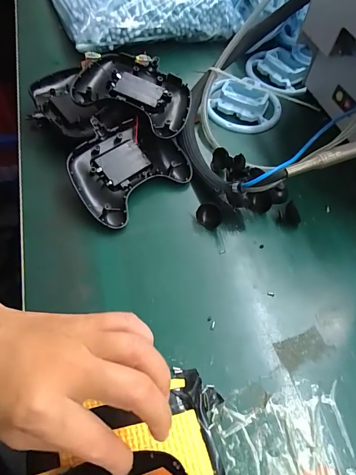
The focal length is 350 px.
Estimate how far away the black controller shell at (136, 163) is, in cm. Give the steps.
Opposite edges: (82, 203), (175, 139)
Physical size ≈ 12.1 cm
Size in the image = √((175 - 82)² + (203 - 139)²) = 113 px
Depth = focal length × physical size / size in the image = 350 × 12.1 / 113 = 37.5 cm
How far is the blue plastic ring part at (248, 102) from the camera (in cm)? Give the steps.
Opposite edges: (207, 106), (281, 106)
Physical size ≈ 9.6 cm
Size in the image = 281 - 207 = 74 px
Depth = focal length × physical size / size in the image = 350 × 9.6 / 74 = 45.4 cm
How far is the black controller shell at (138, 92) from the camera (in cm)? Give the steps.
Opposite edges: (77, 74), (186, 117)
Physical size ≈ 13.3 cm
Size in the image = √((186 - 77)² + (117 - 74)²) = 117 px
Depth = focal length × physical size / size in the image = 350 × 13.3 / 117 = 39.8 cm
